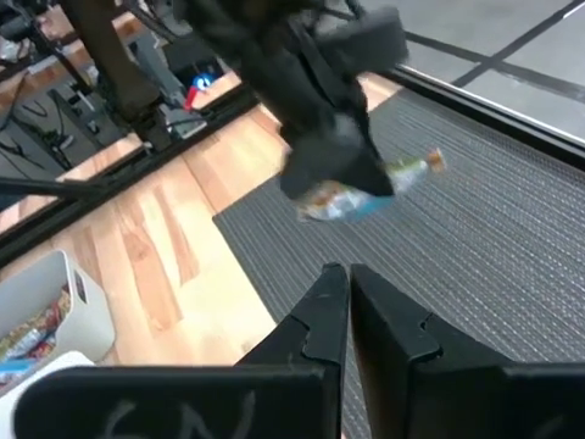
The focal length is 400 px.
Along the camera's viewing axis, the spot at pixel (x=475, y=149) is 0.479 metres out.
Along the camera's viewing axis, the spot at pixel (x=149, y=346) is 0.469 metres out.
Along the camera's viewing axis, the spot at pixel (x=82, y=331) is 0.449 metres out.
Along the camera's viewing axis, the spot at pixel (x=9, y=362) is 0.461 metres out.
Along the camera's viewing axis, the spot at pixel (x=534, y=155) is 0.440 metres out.
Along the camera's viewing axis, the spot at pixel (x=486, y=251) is 0.388 metres out.
